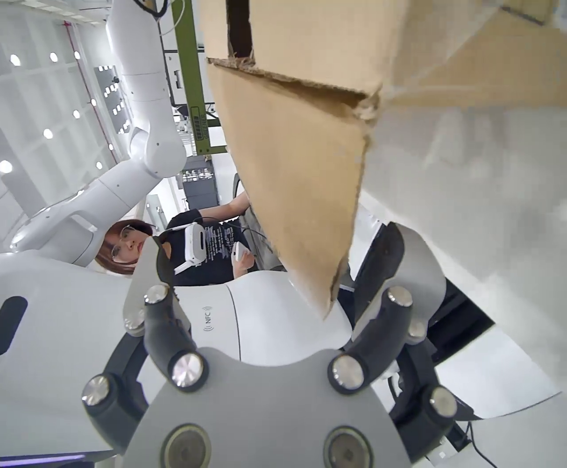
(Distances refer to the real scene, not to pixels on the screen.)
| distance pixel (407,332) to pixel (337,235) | 4.0 centimeters |
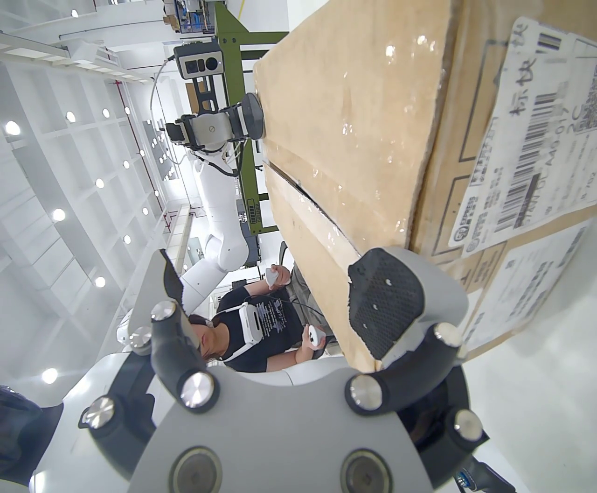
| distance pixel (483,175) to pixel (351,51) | 7.1 centimeters |
